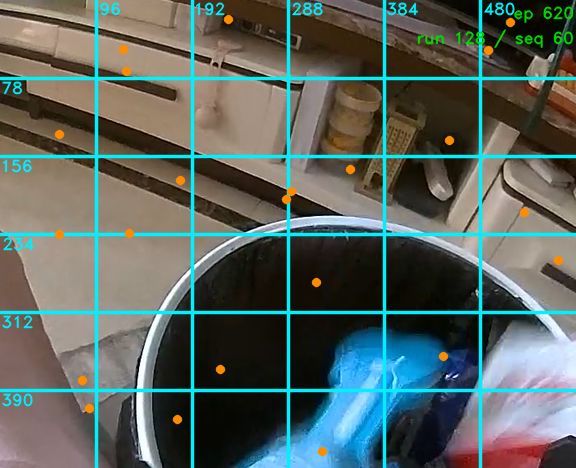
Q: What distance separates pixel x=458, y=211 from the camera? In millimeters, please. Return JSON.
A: {"answer_mm": 929}
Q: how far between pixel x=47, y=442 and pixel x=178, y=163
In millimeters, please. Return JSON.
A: {"answer_mm": 912}
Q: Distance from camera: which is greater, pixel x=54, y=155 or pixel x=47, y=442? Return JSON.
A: {"answer": "pixel x=54, y=155"}
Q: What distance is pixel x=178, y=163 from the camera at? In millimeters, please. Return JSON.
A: {"answer_mm": 1029}
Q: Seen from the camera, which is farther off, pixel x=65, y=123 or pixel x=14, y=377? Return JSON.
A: {"answer": "pixel x=65, y=123"}
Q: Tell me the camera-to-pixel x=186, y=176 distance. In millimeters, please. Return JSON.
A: {"answer_mm": 1016}
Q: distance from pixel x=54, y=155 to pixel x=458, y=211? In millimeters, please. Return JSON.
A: {"answer_mm": 819}
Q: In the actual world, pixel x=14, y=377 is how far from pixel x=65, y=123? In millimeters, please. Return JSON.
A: {"answer_mm": 1041}
